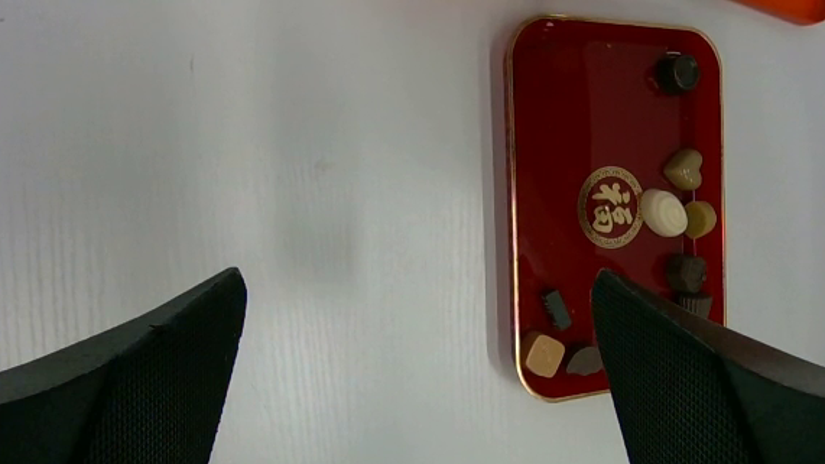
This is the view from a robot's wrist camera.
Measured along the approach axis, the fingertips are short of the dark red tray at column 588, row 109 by 213 mm.
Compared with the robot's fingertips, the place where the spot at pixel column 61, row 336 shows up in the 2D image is lower.
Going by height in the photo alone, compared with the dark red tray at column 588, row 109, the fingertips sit lower.
